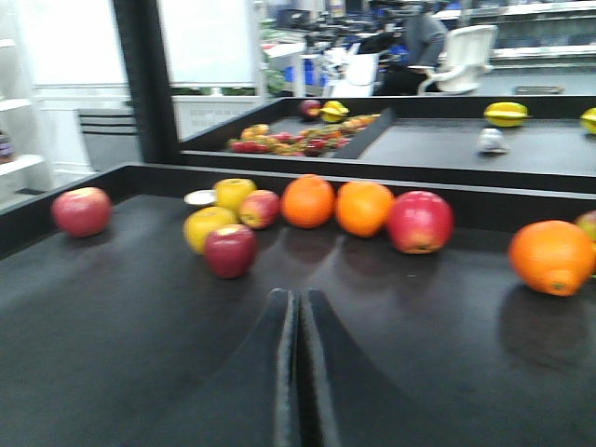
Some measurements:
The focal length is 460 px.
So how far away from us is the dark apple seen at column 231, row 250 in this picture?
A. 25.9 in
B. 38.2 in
A. 25.9 in
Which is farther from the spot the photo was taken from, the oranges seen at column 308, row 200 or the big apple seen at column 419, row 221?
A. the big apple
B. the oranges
B. the oranges
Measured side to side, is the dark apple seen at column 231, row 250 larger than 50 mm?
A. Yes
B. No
A. Yes
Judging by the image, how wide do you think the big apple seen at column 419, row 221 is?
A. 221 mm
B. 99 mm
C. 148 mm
B. 99 mm
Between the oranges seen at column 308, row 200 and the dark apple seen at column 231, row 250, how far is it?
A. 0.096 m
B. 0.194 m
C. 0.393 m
B. 0.194 m
